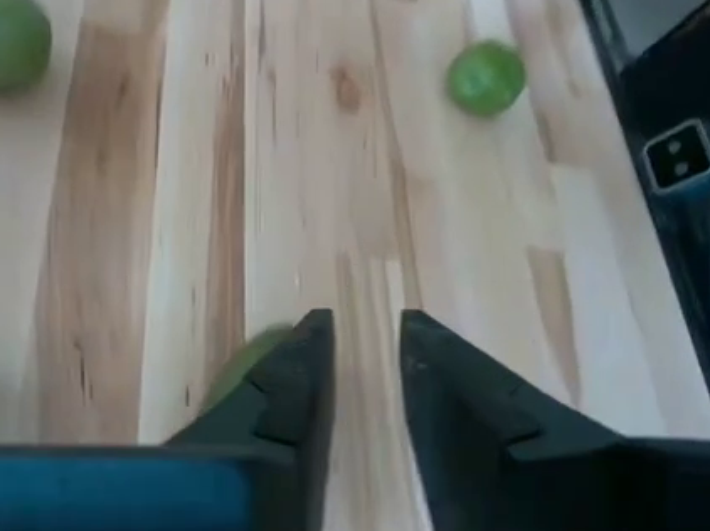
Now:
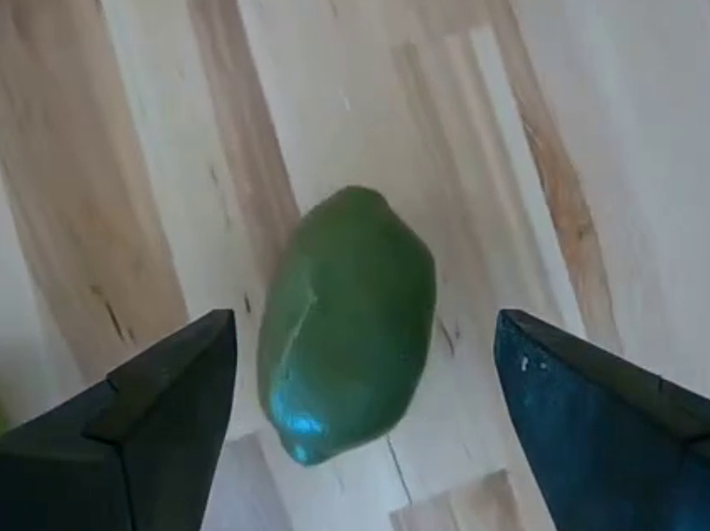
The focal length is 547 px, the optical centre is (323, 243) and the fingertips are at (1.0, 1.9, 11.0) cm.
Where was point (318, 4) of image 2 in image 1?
[294, 213]
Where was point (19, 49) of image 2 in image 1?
[92, 175]
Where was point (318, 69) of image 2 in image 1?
[284, 252]
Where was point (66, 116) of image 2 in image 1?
[106, 225]
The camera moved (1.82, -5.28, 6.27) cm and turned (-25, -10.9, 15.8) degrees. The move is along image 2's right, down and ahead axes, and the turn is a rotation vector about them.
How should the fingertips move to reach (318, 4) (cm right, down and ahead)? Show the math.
Match in image 1: (294, 213)
Lens distortion: small
Without the rotation = (294, 213) rotated by (25, 10.9, -15.8) degrees = (357, -53)
Parallax in y = -53 − 4 = -57 px
Pixels from centre = -53 − 243 = -296 px
Depth = (focal length × move down − pixels from centre × move ahead) / parallax = (547 × (-5.28) − (-296) × 6.27) / (-57) = (-2888.16 − (-1855.92)) / (-57) = -1032.24 / (-57) = 18.1 cm
Right of the camera = (x − centre x) × depth / focal length = (318 − 323) × 18.1 / 547 = -0.2 cm
Down from the camera = (y − centre y) × depth / focal length = (4 − 243) × 18.1 / 547 = -7.9 cm
Offset = (right, down, depth) − fingertips = (-0.2, -7.9, 18.1) − (1.0, 1.9, 11.0) = (-1.2, -9.8, 7.1) cm
Would closing now pinch that exact spot? no
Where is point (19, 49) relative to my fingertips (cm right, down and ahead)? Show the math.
Match in image 1: (92, 175)
Lens distortion: small
Without the rotation = (92, 175) rotated by (25, 10.9, -15.8) degrees = (140, -21)
Parallax in x = 140 − 19 = 121 px
Pixels from centre = 140 − 323 = -183 px
Depth = (focal length × move right − pixels from centre × move ahead) / parallax = (547 × 1.82 − (-183) × 6.27) / 121 = (995.54 − (-1147.41)) / 121 = 2142.95 / 121 = 17.7 cm
Right of the camera = (x − centre x) × depth / focal length = (19 − 323) × 17.7 / 547 = -9.8 cm
Down from the camera = (y − centre y) × depth / focal length = (49 − 243) × 17.7 / 547 = -6.3 cm
Offset = (right, down, depth) − fingertips = (-9.8, -6.3, 17.7) − (1.0, 1.9, 11.0) = (-10.8, -8.2, 6.7) cm
Would closing now pinch that exact spot? no
